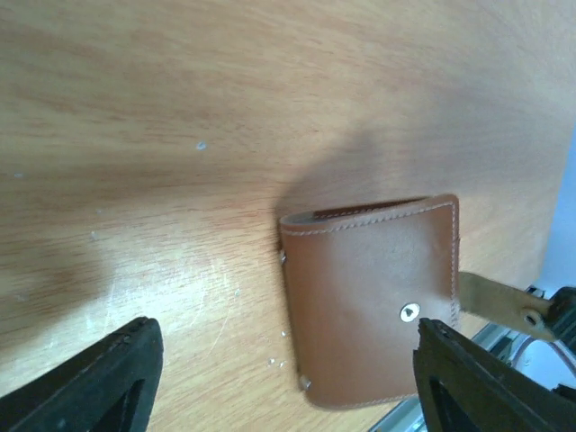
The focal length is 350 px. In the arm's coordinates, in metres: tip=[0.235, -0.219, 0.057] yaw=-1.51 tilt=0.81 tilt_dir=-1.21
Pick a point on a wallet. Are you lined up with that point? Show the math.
Wallet: at (371, 269)
Where the gripper would land if lowered vertically: (194, 283)
Offset right in the image ≈ 0.060 m
Offset up in the image ≈ -0.002 m
Image right, in the arm's axes = (cos(yaw), sin(yaw)) = (cos(-1.51), sin(-1.51)) = (0.061, -0.998)
Image up, in the arm's axes = (-sin(yaw), cos(yaw)) = (0.998, 0.061)
Move = offset right × image right + offset up × image up = 0.060 × (0.061, -0.998) + (-0.002) × (0.998, 0.061) = (0.002, -0.060) m
Goal = tip + move = (0.235, -0.219) + (0.002, -0.060) = (0.237, -0.279) m
Distance to move = √(0.002² + (-0.060)²) = 0.060 m
Lined up (within 0.02 m)? 0.060 ≥ 0.02, so no
